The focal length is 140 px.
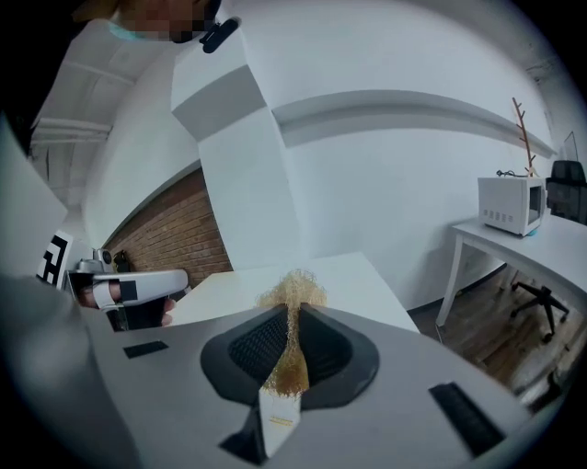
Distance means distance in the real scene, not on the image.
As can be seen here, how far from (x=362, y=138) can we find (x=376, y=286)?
0.678 m

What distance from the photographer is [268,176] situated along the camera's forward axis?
0.530m

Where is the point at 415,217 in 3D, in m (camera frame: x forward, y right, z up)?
(0.615, 0.670, 0.093)

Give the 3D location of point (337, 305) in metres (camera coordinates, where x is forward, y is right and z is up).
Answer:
(0.306, 0.105, -0.173)

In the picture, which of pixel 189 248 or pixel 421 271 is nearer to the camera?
pixel 421 271

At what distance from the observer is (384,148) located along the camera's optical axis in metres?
0.561

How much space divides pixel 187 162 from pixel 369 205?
101.9 centimetres

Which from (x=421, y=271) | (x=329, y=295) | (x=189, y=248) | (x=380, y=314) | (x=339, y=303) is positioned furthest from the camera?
(x=189, y=248)

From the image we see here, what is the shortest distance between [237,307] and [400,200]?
870mm

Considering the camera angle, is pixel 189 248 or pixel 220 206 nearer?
pixel 220 206

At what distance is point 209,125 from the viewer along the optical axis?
47.3cm

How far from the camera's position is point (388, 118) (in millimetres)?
509

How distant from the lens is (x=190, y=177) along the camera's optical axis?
2.506 feet

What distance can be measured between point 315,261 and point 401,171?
0.642 meters

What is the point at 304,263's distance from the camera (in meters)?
0.580

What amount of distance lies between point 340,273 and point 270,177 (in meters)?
0.449

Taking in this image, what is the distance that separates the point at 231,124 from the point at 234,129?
0.031 meters

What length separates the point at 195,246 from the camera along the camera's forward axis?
2.962ft

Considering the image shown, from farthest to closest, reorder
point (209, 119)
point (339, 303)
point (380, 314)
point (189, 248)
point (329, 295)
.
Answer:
1. point (189, 248)
2. point (209, 119)
3. point (329, 295)
4. point (339, 303)
5. point (380, 314)

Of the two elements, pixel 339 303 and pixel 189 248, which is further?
pixel 189 248

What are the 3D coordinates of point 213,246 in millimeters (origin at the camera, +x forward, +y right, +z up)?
(879, -547, -86)

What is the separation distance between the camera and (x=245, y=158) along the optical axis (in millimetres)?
524

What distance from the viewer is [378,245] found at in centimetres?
69.1
